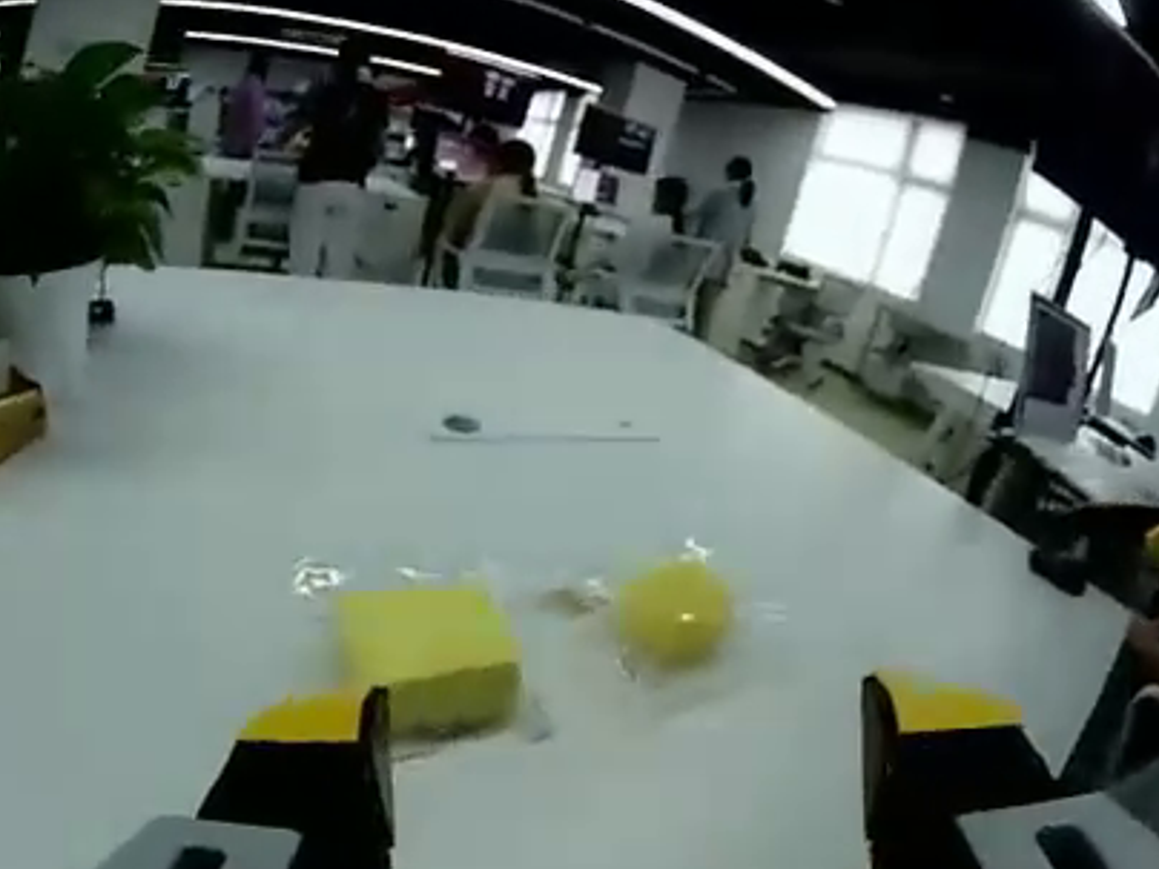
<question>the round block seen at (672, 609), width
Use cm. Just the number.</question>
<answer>7.8</answer>
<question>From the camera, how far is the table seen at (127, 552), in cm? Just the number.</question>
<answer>28.8</answer>
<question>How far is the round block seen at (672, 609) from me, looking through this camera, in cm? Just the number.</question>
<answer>37.2</answer>
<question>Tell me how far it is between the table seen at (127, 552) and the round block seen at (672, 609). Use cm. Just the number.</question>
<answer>36.6</answer>
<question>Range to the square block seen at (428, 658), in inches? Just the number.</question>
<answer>10.7</answer>
